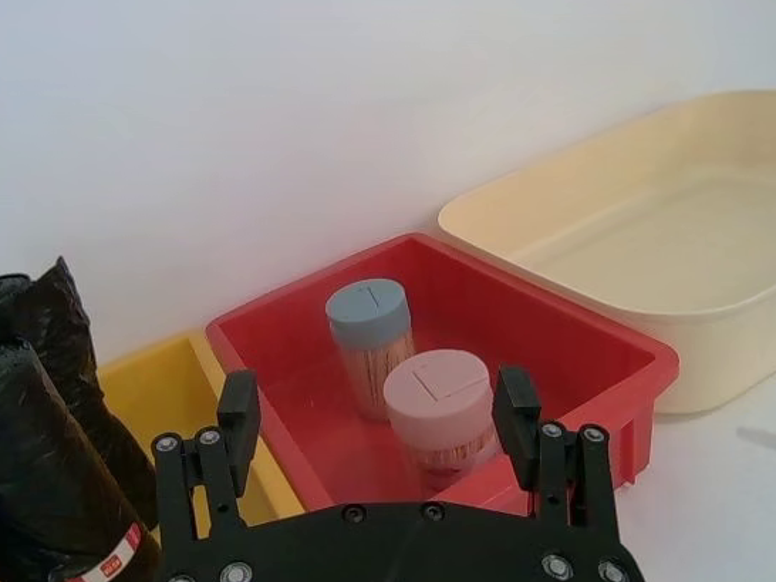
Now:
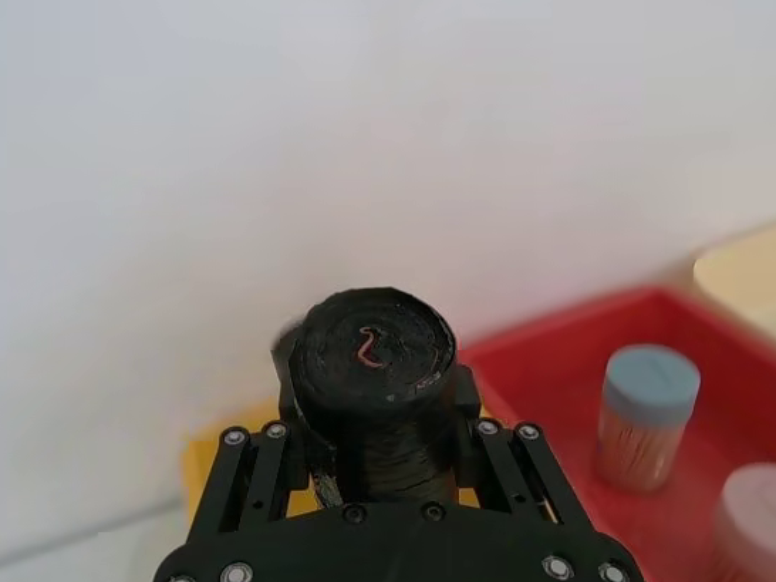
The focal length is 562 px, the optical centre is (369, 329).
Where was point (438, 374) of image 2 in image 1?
moved
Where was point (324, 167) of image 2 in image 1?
[35, 187]
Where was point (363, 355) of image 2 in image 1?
moved
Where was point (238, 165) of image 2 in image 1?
out of view
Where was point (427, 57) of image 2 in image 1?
[114, 80]
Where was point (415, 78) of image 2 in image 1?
[108, 100]
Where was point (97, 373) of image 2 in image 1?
out of view
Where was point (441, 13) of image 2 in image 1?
[117, 41]
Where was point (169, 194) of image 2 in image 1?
out of view
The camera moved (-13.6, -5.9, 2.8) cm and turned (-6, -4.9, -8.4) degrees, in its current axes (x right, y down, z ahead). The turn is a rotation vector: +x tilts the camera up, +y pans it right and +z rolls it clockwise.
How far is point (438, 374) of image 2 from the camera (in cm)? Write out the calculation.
Match in image 1: it moved, so can't triangulate
Depth by eye ≈ 14.6 cm
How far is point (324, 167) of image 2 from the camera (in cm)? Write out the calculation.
Match in image 1: (35, 187)
Lens distortion: small
With the camera's turn undone = (35, 187) rotated by (6, 4.9, 8.4) degrees = (114, 86)
Parallax in x = 114 - 324 = -210 px
Pixels from centre = 114 - 369 = -255 px
Depth = (focal length · move right - pixels from centre · move ahead) / parallax = (562 · (-13.6) - (-255) · 2.8) / (-210) = (-7643.2 - (-714)) / (-210) = -6929.2 / (-210) = 33.0 cm
